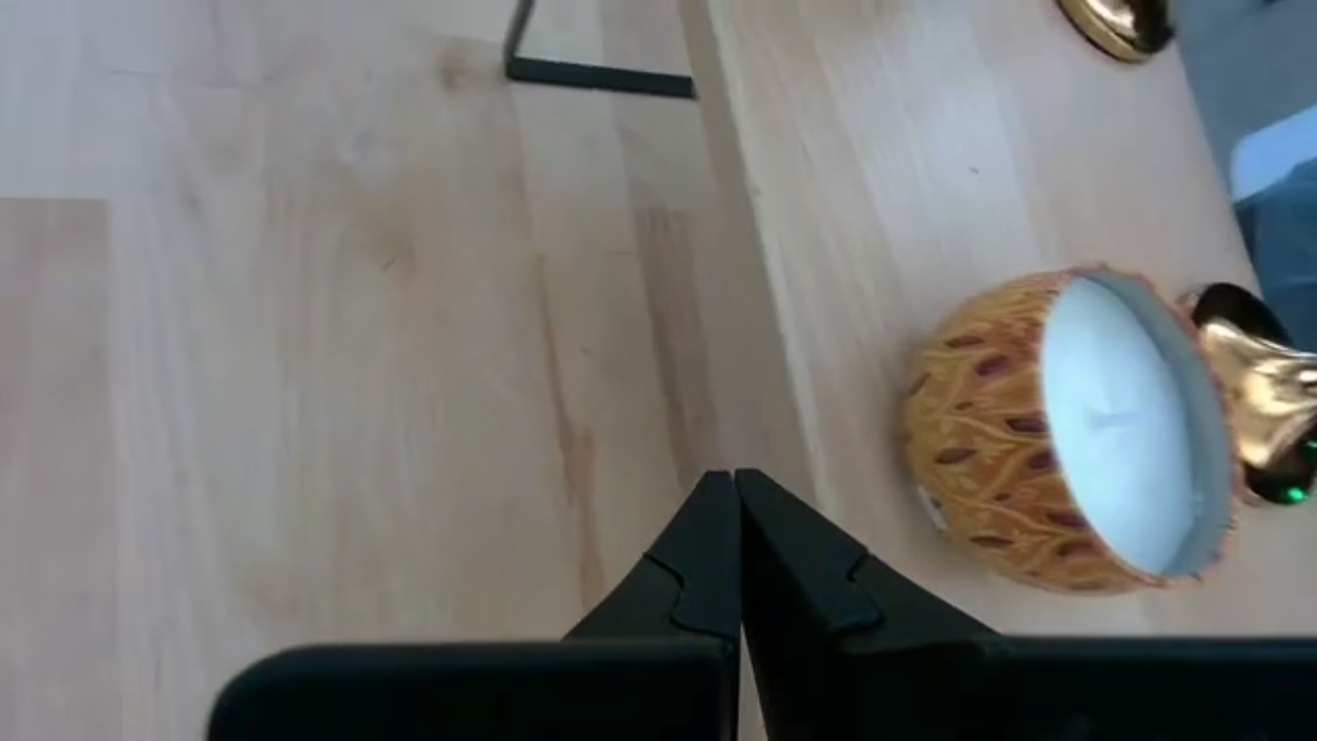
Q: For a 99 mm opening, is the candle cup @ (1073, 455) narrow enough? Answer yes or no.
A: yes
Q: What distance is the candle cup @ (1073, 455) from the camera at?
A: It's 113 mm away.
